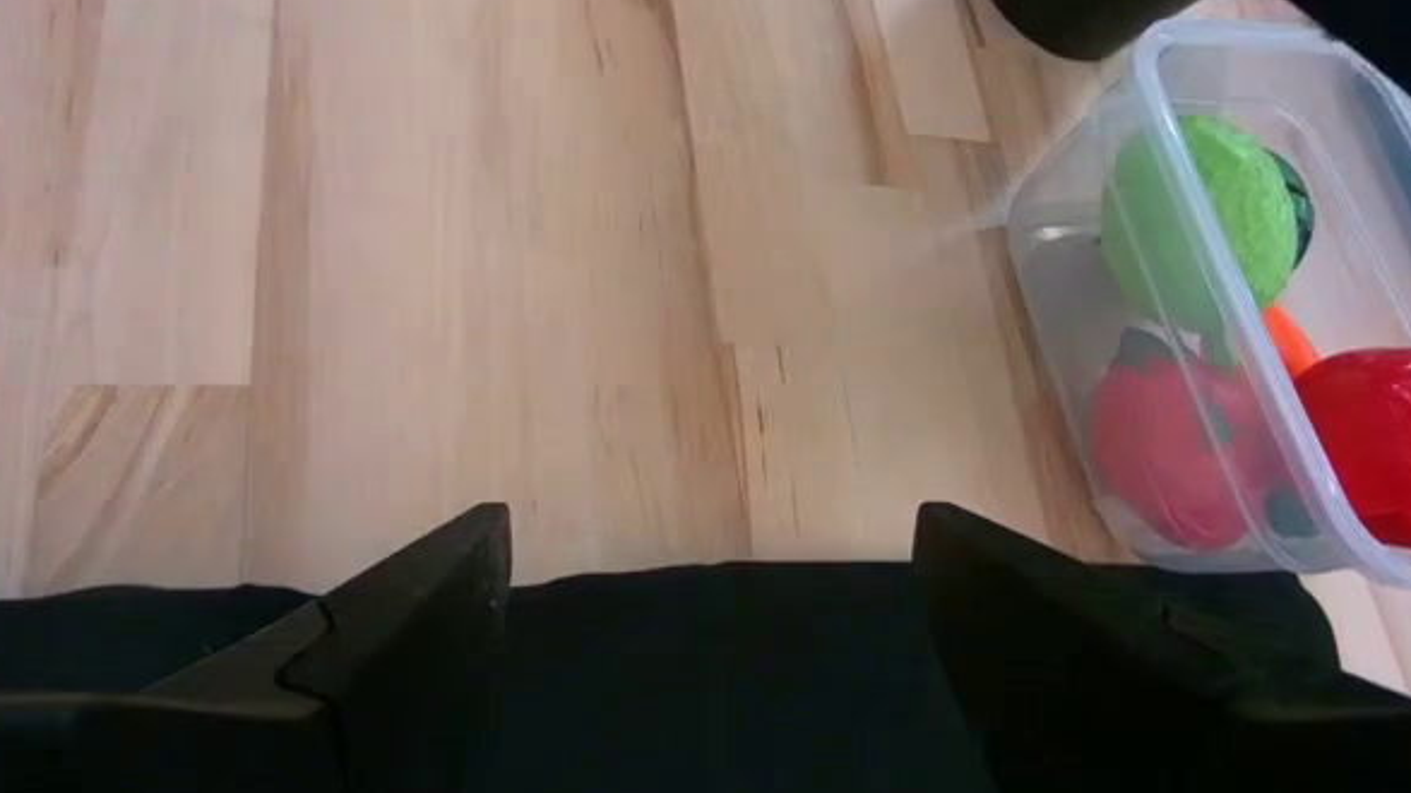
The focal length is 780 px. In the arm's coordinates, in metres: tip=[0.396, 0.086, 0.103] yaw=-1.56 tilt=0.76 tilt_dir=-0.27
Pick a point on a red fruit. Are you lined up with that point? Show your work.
Red fruit: at (1157, 457)
Where the gripper would land if lowered vertically: (592, 608)
Gap right in the picture ≈ 0.170 m
Gap up in the picture ≈ 0.047 m
Picture right, in the arm's axes = (cos(yaw), sin(yaw)) = (cos(-1.56), sin(-1.56)) = (0.011, -1.000)
Picture up, in the arm's axes = (-sin(yaw), cos(yaw)) = (1.000, 0.011)
Move = gap right × picture right + gap up × picture up = 0.170 × (0.011, -1.000) + 0.047 × (1.000, 0.011) = (0.049, -0.169) m
New position = tip + move = (0.396, 0.086) + (0.049, -0.169) = (0.445, -0.083) m
Distance to move = √(0.049² + (-0.169)²) = 0.176 m
Lined up (within 0.02 m)? 0.176 ≥ 0.02, so no
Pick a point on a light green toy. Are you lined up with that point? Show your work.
Light green toy: at (1147, 224)
Where the gripper would land if lowered vertically: (592, 608)
Gap right in the picture ≈ 0.152 m
Gap up in the picture ≈ 0.108 m
Picture right, in the arm's axes = (cos(yaw), sin(yaw)) = (cos(-1.56), sin(-1.56)) = (0.011, -1.000)
Picture up, in the arm's axes = (-sin(yaw), cos(yaw)) = (1.000, 0.011)
Move = gap right × picture right + gap up × picture up = 0.152 × (0.011, -1.000) + 0.108 × (1.000, 0.011) = (0.110, -0.151) m
New position = tip + move = (0.396, 0.086) + (0.110, -0.151) = (0.506, -0.065) m
Distance to move = √(0.110² + (-0.151)²) = 0.187 m
Lined up (within 0.02 m)? 0.187 ≥ 0.02, so no
